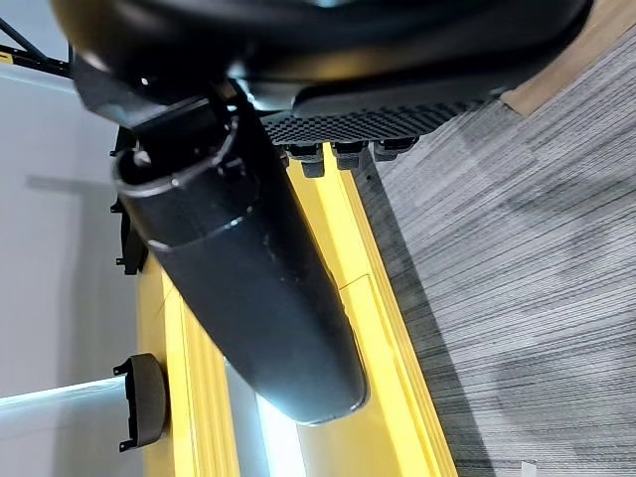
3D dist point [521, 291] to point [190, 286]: 685 mm
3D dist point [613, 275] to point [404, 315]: 423 mm
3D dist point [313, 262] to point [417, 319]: 770 mm
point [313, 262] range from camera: 66 mm
